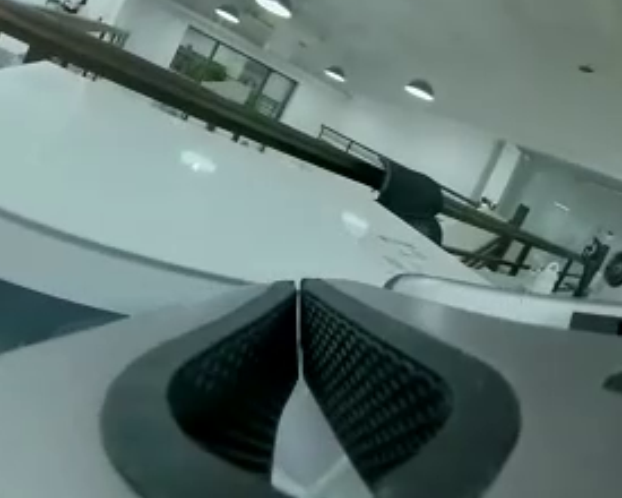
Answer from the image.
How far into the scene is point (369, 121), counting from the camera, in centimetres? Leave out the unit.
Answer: 545.4
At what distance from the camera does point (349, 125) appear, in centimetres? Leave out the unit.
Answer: 539.7
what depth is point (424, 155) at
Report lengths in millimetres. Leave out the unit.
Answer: 5663
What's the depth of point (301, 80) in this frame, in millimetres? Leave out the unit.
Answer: 4983
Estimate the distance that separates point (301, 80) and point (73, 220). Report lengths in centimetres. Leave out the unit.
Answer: 555.3
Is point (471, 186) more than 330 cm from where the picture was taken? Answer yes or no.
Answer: yes
